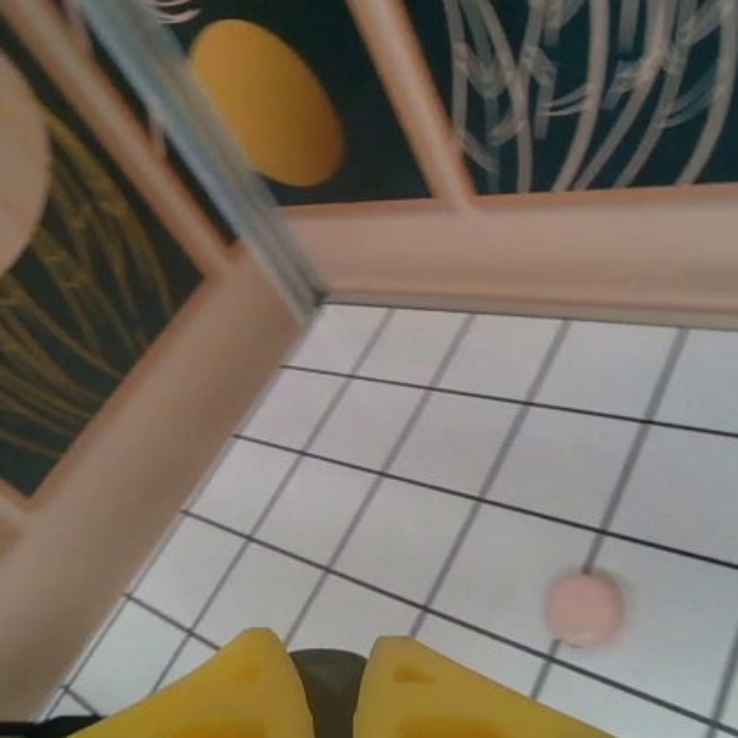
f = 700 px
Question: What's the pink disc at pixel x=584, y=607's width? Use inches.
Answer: Probably around 2 in.

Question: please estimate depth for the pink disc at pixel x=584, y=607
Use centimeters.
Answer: The depth is 46 cm.

